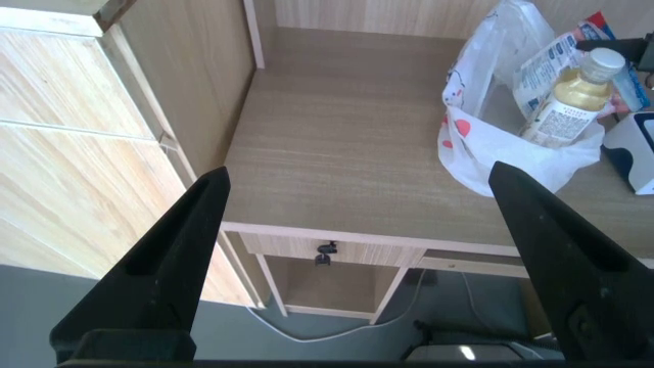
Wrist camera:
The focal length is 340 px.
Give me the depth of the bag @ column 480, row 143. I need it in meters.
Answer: 0.454
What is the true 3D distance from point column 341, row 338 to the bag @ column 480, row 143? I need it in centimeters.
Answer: 78.6
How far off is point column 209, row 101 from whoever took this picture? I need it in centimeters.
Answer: 48.2
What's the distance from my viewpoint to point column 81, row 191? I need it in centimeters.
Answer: 52.5
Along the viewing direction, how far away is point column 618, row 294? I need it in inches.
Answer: 2.9
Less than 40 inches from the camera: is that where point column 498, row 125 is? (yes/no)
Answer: Yes.
